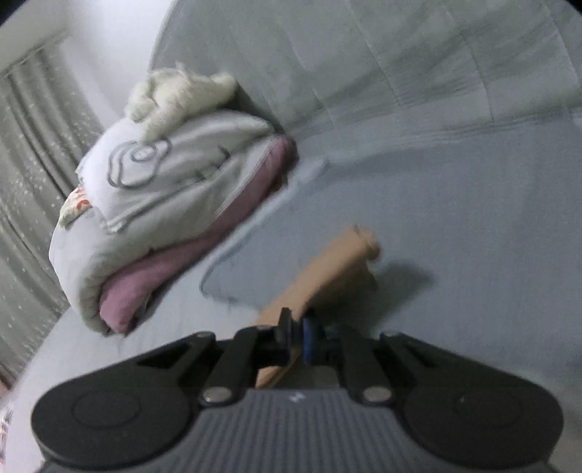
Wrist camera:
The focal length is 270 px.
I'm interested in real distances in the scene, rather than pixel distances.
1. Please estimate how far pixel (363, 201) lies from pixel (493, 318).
194 mm
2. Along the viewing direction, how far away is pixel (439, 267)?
169 mm
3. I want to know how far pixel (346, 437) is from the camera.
43 mm
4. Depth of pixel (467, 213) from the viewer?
189 mm
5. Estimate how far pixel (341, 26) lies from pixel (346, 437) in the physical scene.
469 mm
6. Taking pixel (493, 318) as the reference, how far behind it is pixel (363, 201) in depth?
167 mm
